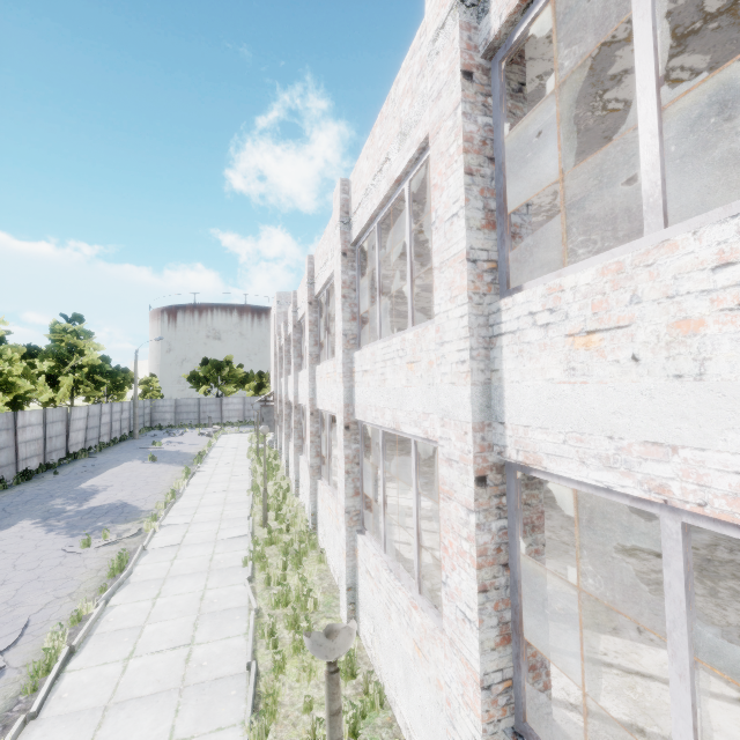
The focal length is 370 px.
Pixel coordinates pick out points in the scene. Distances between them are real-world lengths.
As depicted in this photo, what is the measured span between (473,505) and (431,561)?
5155mm

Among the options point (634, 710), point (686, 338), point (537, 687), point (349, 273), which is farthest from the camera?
point (349, 273)

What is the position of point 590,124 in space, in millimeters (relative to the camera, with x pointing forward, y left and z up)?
(4582, -2728, 3043)

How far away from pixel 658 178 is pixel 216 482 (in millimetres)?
20508

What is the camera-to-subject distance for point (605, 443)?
2135 mm

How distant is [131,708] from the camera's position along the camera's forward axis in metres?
5.52

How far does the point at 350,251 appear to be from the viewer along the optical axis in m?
7.56

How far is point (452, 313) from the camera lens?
3354mm

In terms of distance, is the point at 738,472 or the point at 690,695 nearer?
the point at 738,472

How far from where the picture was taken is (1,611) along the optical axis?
806cm

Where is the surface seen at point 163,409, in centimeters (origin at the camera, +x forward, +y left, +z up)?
(4928, 2749, -531)

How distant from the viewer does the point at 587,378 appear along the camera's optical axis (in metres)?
2.24

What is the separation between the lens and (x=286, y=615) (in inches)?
286

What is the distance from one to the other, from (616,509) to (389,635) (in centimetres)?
809

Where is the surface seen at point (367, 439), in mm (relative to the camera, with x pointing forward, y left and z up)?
(7461, 58, -1411)

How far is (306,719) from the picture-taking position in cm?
527

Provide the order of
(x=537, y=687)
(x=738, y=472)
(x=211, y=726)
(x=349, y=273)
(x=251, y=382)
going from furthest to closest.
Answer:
(x=251, y=382), (x=349, y=273), (x=211, y=726), (x=537, y=687), (x=738, y=472)

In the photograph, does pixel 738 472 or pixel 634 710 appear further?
pixel 634 710

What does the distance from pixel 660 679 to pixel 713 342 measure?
5037 millimetres

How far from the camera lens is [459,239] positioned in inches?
127

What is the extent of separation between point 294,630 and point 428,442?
5451 millimetres

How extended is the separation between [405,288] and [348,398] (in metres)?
5.90

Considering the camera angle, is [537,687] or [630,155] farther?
[630,155]
